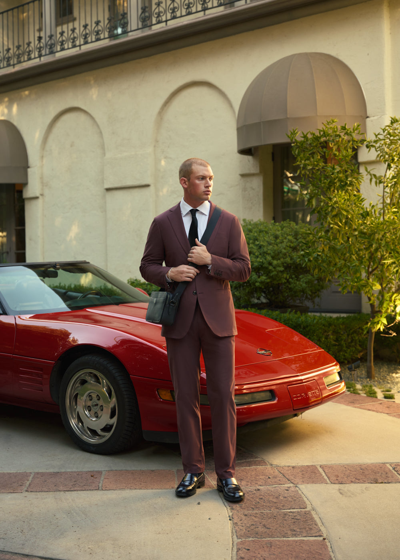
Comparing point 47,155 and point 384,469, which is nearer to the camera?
point 384,469

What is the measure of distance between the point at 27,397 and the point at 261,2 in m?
8.52

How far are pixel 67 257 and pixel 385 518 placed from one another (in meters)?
12.2

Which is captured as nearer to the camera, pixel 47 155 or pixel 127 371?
pixel 127 371

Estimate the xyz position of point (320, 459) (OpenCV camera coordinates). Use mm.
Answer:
(838, 1254, 4082)

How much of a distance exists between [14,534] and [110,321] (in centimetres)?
177

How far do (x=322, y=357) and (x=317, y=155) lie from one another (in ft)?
9.54

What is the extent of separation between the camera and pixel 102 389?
415cm

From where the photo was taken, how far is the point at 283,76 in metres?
9.62

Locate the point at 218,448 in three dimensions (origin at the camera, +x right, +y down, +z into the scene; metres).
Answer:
(0.11, 1.01, 3.51)

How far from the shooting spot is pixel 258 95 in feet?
32.1

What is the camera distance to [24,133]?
15.0 metres

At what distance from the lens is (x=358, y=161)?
384 inches

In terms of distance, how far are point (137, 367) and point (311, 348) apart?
4.81ft

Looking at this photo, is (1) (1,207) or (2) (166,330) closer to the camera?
(2) (166,330)

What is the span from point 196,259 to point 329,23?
8209 mm

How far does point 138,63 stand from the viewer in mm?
12719

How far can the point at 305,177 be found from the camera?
267 inches

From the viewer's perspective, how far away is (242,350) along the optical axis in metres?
4.23

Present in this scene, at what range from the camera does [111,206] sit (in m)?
13.2

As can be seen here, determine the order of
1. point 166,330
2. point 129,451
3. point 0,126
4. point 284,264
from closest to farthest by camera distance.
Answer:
point 166,330
point 129,451
point 284,264
point 0,126

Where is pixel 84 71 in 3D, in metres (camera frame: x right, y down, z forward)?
(-2.68, -4.86, 13.60)

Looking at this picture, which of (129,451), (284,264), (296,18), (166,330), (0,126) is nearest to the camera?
(166,330)
